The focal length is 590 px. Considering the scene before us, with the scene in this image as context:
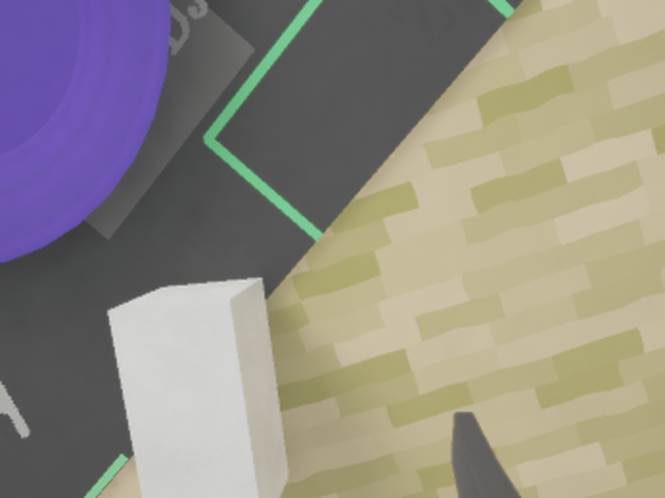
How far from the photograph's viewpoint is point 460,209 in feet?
0.74

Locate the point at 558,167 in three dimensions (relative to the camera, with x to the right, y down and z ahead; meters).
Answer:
(0.084, -0.030, 0.219)

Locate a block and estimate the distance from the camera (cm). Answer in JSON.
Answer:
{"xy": [202, 408], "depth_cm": 19.5}

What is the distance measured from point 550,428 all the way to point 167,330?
152mm

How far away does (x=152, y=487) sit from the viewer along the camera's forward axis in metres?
0.20

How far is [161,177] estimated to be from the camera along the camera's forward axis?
0.23m

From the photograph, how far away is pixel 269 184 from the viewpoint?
23.0 cm

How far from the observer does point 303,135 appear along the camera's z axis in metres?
0.23

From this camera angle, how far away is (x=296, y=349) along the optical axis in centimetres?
23.8

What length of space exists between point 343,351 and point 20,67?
162mm

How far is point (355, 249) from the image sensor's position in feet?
0.76

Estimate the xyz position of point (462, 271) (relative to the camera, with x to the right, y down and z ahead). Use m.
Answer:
(0.050, 0.009, 0.227)

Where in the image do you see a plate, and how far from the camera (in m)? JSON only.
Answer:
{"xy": [8, 85], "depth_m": 0.234}

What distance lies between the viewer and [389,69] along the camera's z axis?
22.1cm
